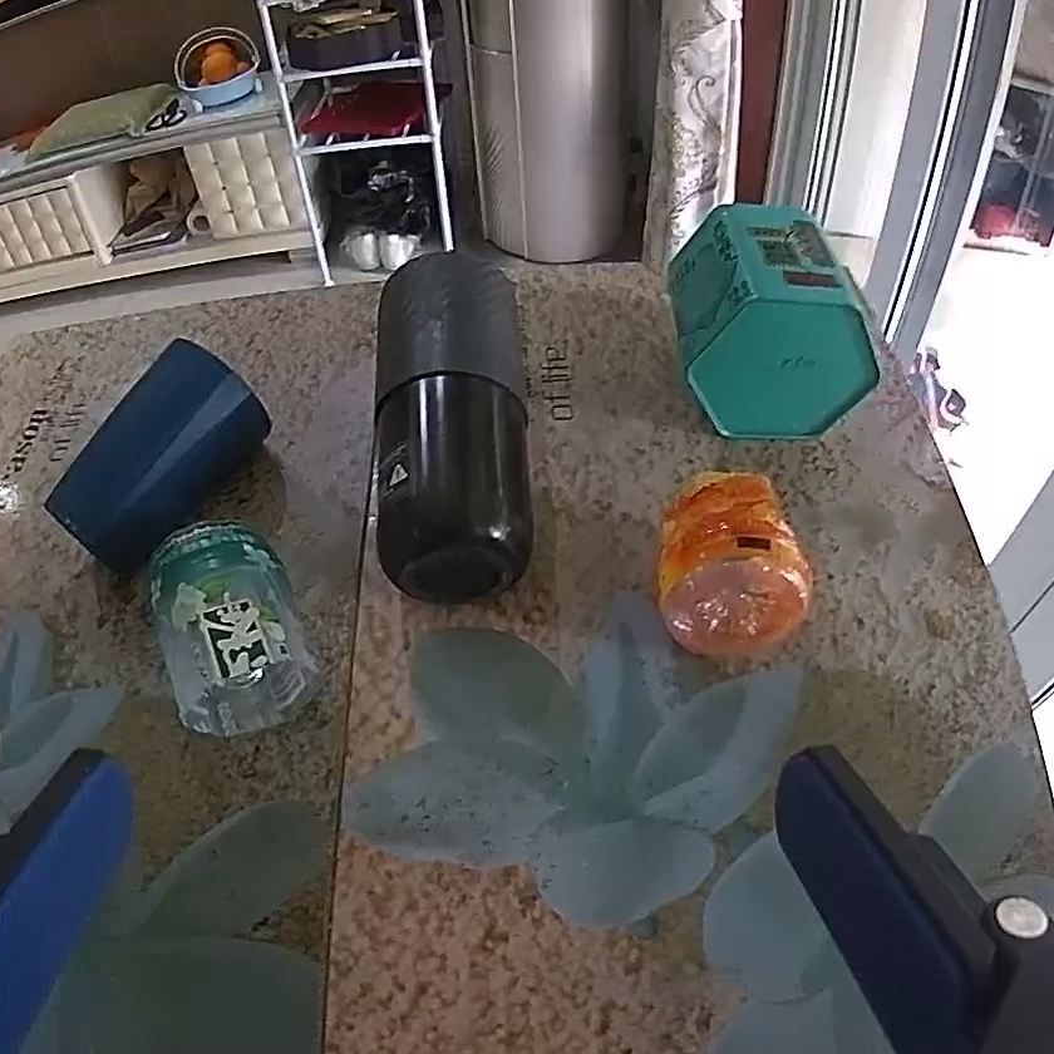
- the black cylindrical bottle at pixel (454, 525) measured width: 0.069 m
- Distance (the orange jar at pixel (734, 581), the black cylindrical bottle at pixel (454, 525)): 0.116 m
- the black cylindrical bottle at pixel (454, 525) range from camera: 0.317 m
- farther of the orange jar at pixel (734, 581) and the blue cup at pixel (190, 418): The blue cup
